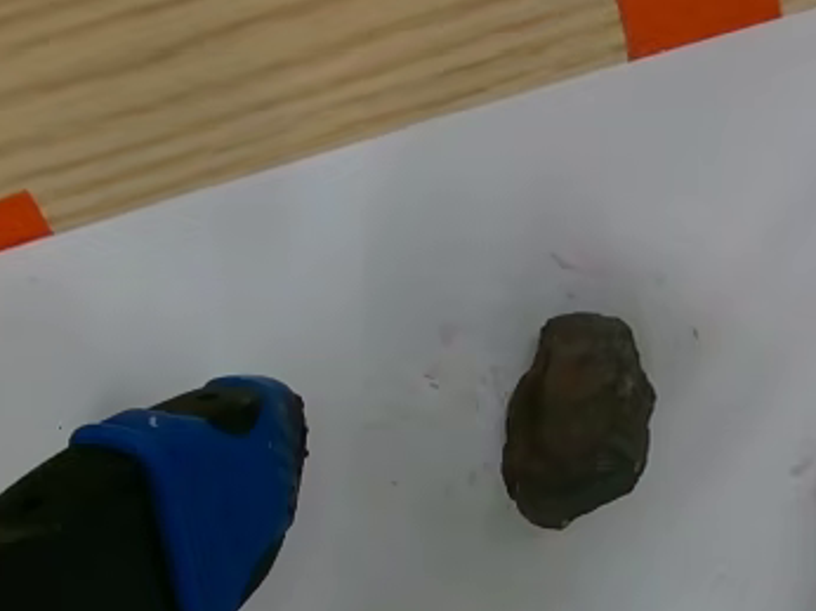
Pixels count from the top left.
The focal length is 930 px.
Prompt: will need to grip the dark rock located at [586, 402], how wide is it
Give it in inches.
Response: Something like 0.8 inches.

Prompt: How long is the dark rock located at [586, 402]? Give it in inches.
Response: It comes to about 1.2 inches.

